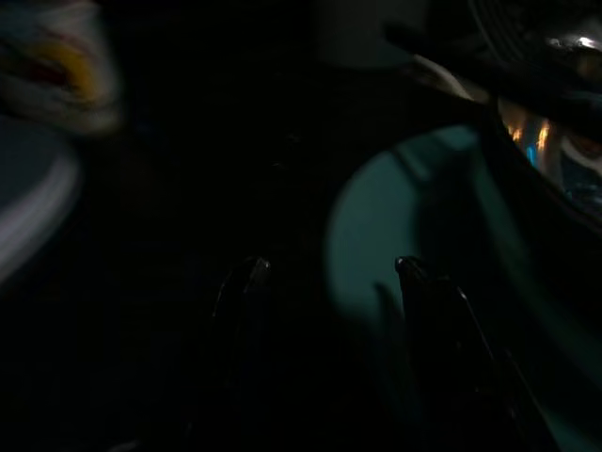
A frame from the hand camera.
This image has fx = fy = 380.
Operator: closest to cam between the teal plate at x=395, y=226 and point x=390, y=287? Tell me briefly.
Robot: That would be point x=390, y=287.
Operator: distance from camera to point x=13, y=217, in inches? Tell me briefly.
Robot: 7 in, roughly.
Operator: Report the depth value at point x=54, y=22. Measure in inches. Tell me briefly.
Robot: Somewhere near 10 in.
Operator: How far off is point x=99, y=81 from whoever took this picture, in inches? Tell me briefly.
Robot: Roughly 11 in.
